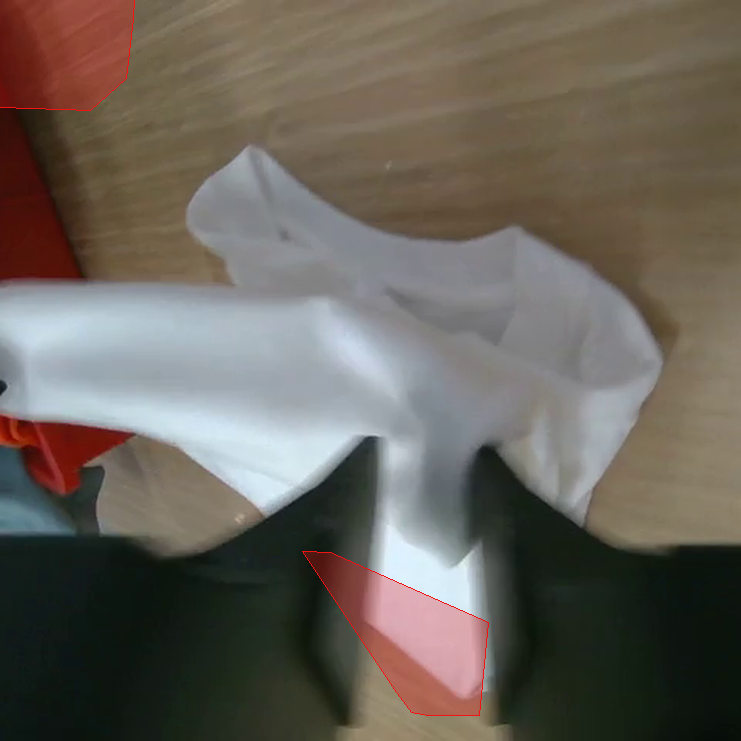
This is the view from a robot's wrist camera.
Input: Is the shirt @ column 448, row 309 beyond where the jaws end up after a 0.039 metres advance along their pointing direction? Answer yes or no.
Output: yes
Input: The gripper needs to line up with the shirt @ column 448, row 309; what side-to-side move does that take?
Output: right by 0.008 metres
